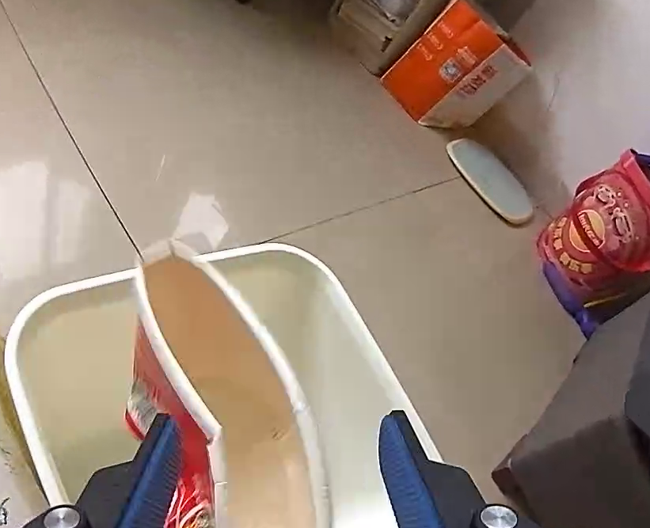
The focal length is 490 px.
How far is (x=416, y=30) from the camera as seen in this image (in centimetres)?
120.6

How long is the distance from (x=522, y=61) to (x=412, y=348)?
81.2cm

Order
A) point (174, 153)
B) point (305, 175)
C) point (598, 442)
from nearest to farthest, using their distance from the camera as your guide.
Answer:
1. point (598, 442)
2. point (174, 153)
3. point (305, 175)

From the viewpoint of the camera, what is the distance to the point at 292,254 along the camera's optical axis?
0.338m

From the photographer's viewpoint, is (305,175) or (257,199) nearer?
(257,199)

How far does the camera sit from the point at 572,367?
34.03 inches

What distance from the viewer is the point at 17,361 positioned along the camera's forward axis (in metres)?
0.207

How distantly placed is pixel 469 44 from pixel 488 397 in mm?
827

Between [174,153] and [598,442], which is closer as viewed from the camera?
[598,442]

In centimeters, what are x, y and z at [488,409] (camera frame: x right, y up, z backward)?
(27.2, -23.3, -74.5)

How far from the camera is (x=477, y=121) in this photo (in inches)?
55.56

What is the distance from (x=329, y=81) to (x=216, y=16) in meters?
0.333

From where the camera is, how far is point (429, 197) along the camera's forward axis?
3.376ft

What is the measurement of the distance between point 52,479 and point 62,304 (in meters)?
0.098

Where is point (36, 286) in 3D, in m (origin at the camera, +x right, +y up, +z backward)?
(-0.338, -0.021, -0.501)

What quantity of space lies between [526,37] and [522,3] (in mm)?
111

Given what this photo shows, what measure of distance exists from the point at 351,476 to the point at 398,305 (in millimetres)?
449

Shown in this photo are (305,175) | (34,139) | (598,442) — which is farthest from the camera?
(305,175)

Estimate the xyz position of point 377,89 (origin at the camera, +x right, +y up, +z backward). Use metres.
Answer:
(0.144, 0.466, -1.240)

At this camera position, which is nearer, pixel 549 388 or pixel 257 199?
pixel 257 199

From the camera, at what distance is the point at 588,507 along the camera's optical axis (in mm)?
541

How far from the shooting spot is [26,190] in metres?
0.566

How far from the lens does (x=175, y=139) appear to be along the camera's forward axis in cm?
75.8
